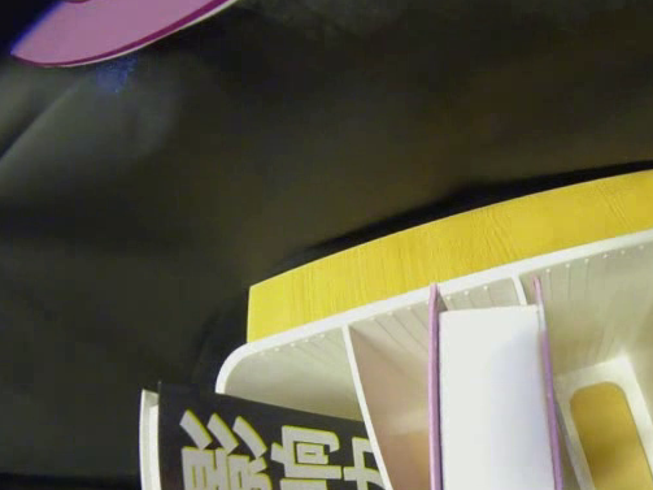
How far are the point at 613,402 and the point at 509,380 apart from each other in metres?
0.219

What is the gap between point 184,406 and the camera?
0.515ft

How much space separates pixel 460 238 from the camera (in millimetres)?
406

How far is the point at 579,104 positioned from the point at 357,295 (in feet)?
0.962

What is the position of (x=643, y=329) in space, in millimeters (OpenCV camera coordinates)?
(201, 56, 204)

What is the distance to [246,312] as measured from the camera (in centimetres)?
51.4

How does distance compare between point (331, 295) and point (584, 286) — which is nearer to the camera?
point (584, 286)

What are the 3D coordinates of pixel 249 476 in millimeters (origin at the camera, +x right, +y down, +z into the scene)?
(-43, 105, 154)

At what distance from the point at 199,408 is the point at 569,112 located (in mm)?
327

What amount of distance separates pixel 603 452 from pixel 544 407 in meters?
0.216

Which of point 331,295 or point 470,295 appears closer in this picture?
point 470,295

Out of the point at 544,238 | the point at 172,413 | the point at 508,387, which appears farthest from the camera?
the point at 544,238

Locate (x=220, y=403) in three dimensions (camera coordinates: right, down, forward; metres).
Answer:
(-0.052, 0.072, 0.169)

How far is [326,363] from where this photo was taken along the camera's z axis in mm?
213

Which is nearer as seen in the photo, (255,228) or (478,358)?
(478,358)

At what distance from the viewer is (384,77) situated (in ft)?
0.821

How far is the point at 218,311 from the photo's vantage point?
48.8cm

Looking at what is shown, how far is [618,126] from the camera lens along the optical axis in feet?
0.933

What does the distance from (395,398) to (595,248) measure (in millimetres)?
132

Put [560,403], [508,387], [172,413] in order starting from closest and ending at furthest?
[508,387] < [172,413] < [560,403]

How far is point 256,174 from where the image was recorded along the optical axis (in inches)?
12.79

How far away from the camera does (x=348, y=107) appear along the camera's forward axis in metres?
0.273

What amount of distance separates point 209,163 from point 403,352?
0.691ft
